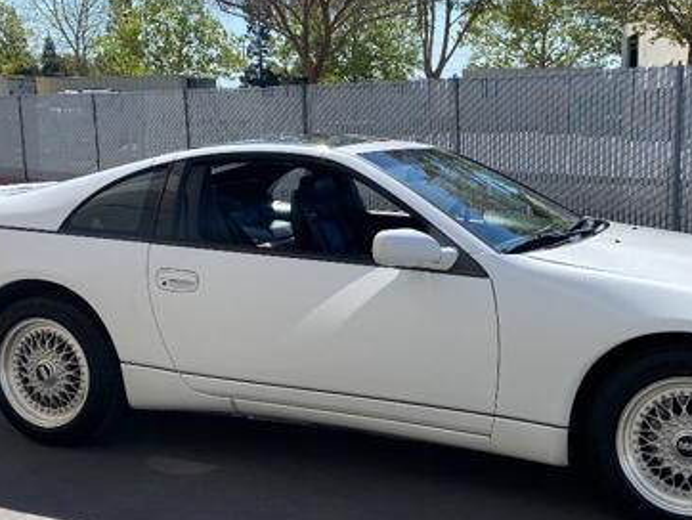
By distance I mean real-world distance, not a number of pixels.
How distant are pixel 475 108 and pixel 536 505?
994 centimetres

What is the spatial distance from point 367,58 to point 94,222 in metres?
48.4

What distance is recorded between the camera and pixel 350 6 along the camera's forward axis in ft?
69.2

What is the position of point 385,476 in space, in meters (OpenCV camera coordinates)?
(0.18, 0.98, 4.52)

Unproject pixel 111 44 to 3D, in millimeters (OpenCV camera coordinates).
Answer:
(-11860, -10957, 52801)

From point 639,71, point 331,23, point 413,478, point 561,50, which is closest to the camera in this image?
point 413,478

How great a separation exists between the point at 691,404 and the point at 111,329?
8.74 feet

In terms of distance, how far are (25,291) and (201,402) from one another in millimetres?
1107

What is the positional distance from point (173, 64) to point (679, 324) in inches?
2102

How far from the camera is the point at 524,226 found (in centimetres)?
448

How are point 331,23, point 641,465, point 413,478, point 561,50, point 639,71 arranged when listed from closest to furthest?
point 641,465 < point 413,478 < point 639,71 < point 331,23 < point 561,50

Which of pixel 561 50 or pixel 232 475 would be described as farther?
pixel 561 50

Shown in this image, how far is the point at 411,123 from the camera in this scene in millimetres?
14346

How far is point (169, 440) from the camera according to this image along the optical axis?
5.17 metres

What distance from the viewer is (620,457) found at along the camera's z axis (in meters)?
3.77

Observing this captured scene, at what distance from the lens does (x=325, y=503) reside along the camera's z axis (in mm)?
4256

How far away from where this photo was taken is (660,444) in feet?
12.2

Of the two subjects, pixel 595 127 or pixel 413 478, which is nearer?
pixel 413 478

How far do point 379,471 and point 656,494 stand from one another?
4.40ft

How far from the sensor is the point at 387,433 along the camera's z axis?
14.0 feet

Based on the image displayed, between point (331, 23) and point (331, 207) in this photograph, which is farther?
point (331, 23)

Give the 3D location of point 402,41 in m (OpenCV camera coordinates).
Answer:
(2.55, -9.78, 45.05)

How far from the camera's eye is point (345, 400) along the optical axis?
4.27 m
